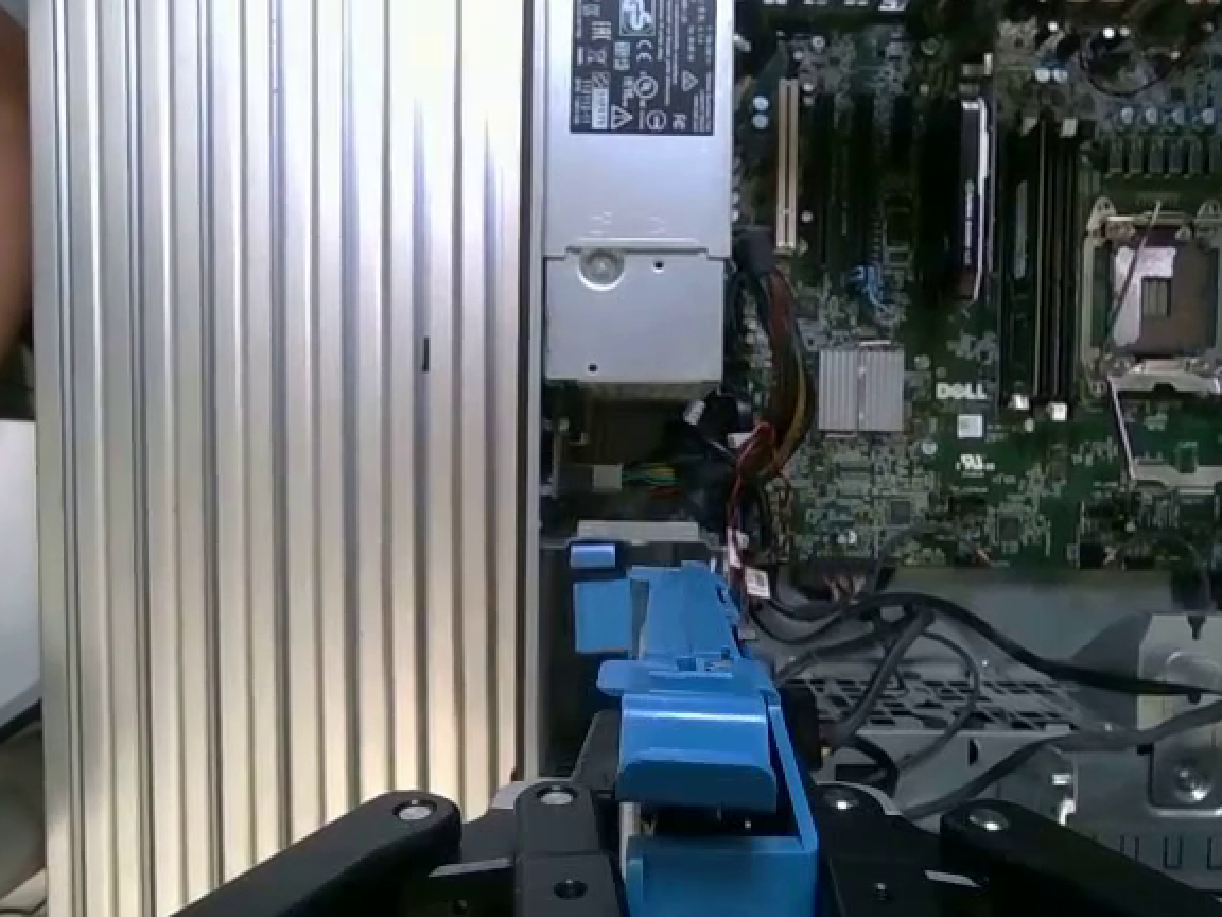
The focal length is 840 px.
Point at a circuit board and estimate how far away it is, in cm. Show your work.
Pixel: (993, 459)
Edges: (1009, 24), (1019, 565)
Apparent size = sqrt((1019 - 1009)^2 + (565 - 24)^2) = 541 px
Real size ≈ 28.3 cm
Distance = focal length * real size / apparent size = 840 * 28.3 / 541 = 43.9 cm
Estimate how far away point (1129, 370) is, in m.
0.44
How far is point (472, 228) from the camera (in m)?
0.45
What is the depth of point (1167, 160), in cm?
43.5
